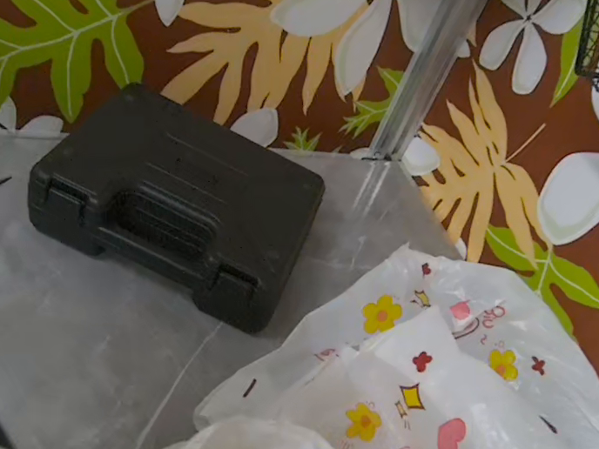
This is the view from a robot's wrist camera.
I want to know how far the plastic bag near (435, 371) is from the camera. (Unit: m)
0.473 m
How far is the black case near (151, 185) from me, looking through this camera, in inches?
20.4 in
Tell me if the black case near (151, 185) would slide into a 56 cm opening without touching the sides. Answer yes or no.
Yes
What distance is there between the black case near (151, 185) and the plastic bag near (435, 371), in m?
0.287 m
